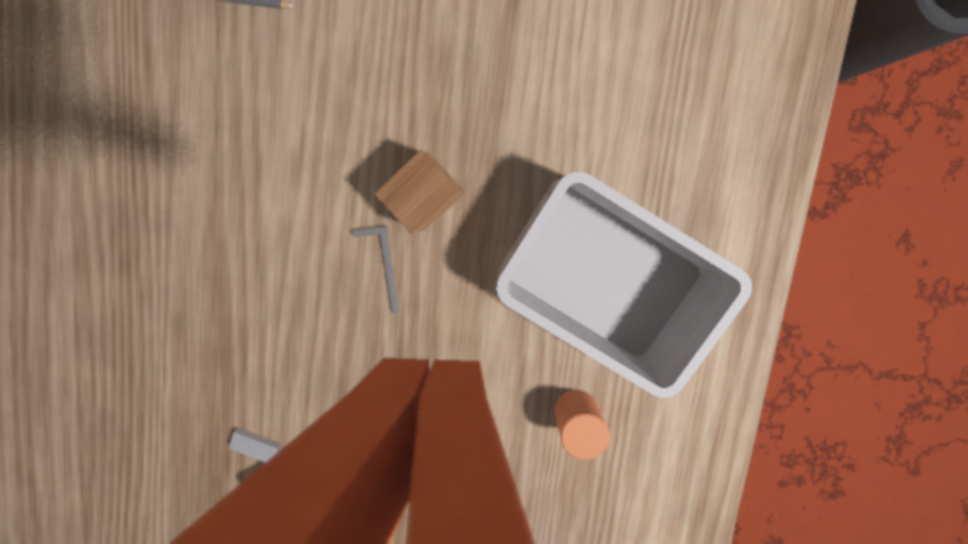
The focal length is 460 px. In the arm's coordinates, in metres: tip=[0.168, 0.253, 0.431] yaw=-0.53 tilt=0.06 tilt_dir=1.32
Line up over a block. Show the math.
Block: at (419, 192)
Going straight down, the gripper lands at: (493, 246)
Gap right in the picture ≈ -0.058 m
Gap up in the picture ≈ 0.048 m
Picture right, in the arm's axes = (cos(yaw), sin(yaw)) = (cos(-0.53), sin(-0.53)) = (0.863, -0.506)
Picture up, in the arm's axes = (-sin(yaw), cos(yaw)) = (0.506, 0.863)
Move = gap right × picture right + gap up × picture up = -0.058 × (0.863, -0.506) + 0.048 × (0.506, 0.863) = (-0.026, 0.071) m
Target = tip + move = (0.168, 0.253) + (-0.026, 0.071) = (0.142, 0.324) m
Length of the move = √((-0.026)² + 0.071²) = 0.076 m
Lined up to begin with (within 0.02 m)? 0.076 ≥ 0.02, so no
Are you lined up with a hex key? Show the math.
Hex key: at (387, 260)
Going straight down, the gripper lands at: (493, 246)
Gap right in the picture ≈ -0.100 m
Gap up in the picture ≈ -0.016 m
Picture right, in the arm's axes = (cos(yaw), sin(yaw)) = (cos(-0.53), sin(-0.53)) = (0.863, -0.506)
Picture up, in the arm's axes = (-sin(yaw), cos(yaw)) = (0.506, 0.863)
Move = gap right × picture right + gap up × picture up = -0.100 × (0.863, -0.506) + (-0.016) × (0.506, 0.863) = (-0.094, 0.037) m
Target = tip + move = (0.168, 0.253) + (-0.094, 0.037) = (0.074, 0.290) m
Length of the move = √((-0.094)² + 0.037²) = 0.101 m
Lined up (within 0.02 m)? 0.101 ≥ 0.02, so no
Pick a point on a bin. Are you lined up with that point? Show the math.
Bin: at (620, 284)
Going straight down, the gripper lands at: (493, 246)
Gap right in the picture ≈ 0.120 m
Gap up in the picture ≈ -0.033 m
Picture right, in the arm's axes = (cos(yaw), sin(yaw)) = (cos(-0.53), sin(-0.53)) = (0.863, -0.506)
Picture up, in the arm's axes = (-sin(yaw), cos(yaw)) = (0.506, 0.863)
Move = gap right × picture right + gap up × picture up = 0.120 × (0.863, -0.506) + (-0.033) × (0.506, 0.863) = (0.087, -0.089) m
Target = tip + move = (0.168, 0.253) + (0.087, -0.089) = (0.255, 0.164) m
Length of the move = √(0.087² + (-0.089)²) = 0.124 m
Lined up (within 0.02 m)? 0.124 ≥ 0.02, so no
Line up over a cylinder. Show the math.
Cylinder: at (581, 425)
Going straight down, the gripper lands at: (493, 246)
Gap right in the picture ≈ 0.082 m
Gap up in the picture ≈ -0.149 m
Picture right, in the arm's axes = (cos(yaw), sin(yaw)) = (cos(-0.53), sin(-0.53)) = (0.863, -0.506)
Picture up, in the arm's axes = (-sin(yaw), cos(yaw)) = (0.506, 0.863)
Move = gap right × picture right + gap up × picture up = 0.082 × (0.863, -0.506) + (-0.149) × (0.506, 0.863) = (-0.005, -0.170) m
Target = tip + move = (0.168, 0.253) + (-0.005, -0.170) = (0.163, 0.083) m
Length of the move = √((-0.005)² + (-0.170)²) = 0.170 m
Lined up to begin with (within 0.02 m)? 0.170 ≥ 0.02, so no
